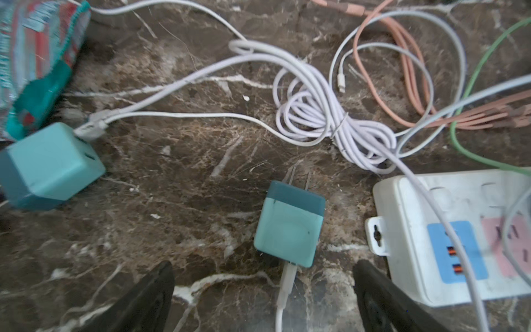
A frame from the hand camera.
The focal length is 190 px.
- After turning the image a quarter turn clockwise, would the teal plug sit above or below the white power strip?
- Above
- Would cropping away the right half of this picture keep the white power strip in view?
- No
